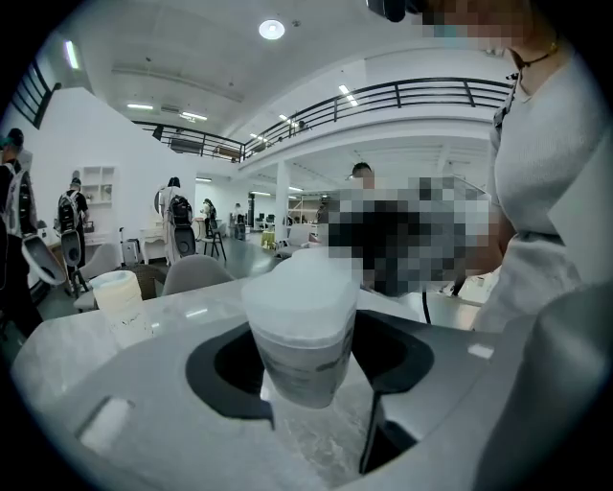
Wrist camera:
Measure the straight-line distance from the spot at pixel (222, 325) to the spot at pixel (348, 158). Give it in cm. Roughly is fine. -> ~389 cm.
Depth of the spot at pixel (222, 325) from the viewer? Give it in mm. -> ~325 mm.
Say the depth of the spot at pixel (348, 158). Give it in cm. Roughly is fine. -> ~326 cm.
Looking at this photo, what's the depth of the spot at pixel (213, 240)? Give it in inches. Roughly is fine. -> ~108 in.
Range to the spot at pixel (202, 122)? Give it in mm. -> ~4844 mm.
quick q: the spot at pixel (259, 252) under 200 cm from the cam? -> No.
